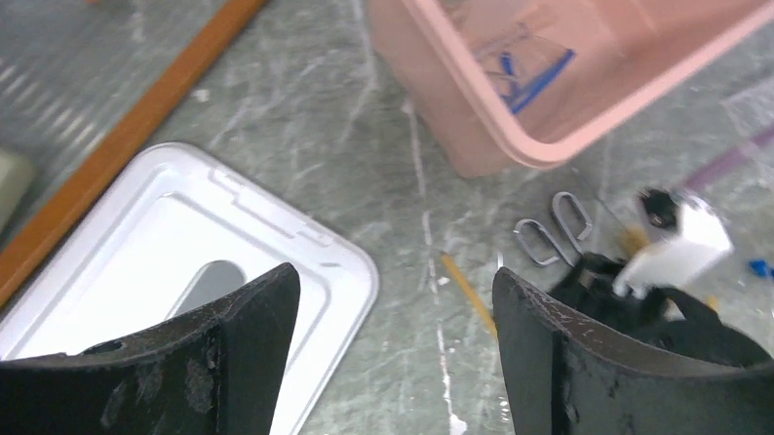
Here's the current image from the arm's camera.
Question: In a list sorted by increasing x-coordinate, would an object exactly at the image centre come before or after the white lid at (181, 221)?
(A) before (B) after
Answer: (B)

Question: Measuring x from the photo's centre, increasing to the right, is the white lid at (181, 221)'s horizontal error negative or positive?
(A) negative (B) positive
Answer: (A)

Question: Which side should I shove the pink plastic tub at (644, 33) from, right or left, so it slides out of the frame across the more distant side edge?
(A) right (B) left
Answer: (A)

